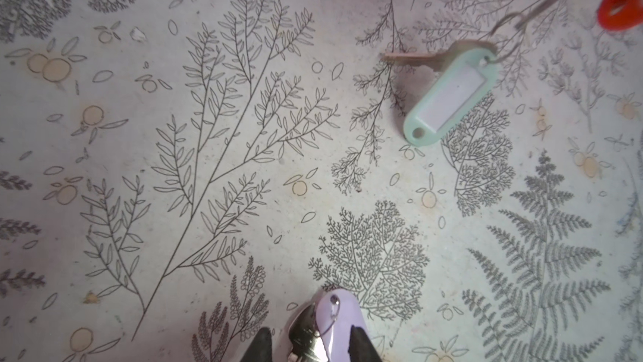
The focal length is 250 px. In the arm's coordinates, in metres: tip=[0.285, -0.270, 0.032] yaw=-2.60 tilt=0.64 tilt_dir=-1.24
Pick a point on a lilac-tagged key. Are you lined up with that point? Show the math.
Lilac-tagged key: at (339, 314)
Where the gripper would land if it went straight down: (302, 322)
Offset right in the picture ≈ 0.018 m
Offset up in the picture ≈ 0.002 m
Picture right, in the arm's axes = (cos(yaw), sin(yaw)) = (cos(-2.60), sin(-2.60)) = (-0.857, -0.516)
Picture up, in the arm's axes = (-sin(yaw), cos(yaw)) = (0.516, -0.857)
Move = offset right * picture right + offset up * picture up = 0.018 * (-0.857, -0.516) + 0.002 * (0.516, -0.857) = (-0.014, -0.011) m
Target = tip + move = (0.285, -0.270) + (-0.014, -0.011) = (0.271, -0.281) m
Distance to move = sqrt((-0.014)^2 + (-0.011)^2) = 0.018 m
Lined up (within 0.02 m)? 0.018 < 0.02, so yes
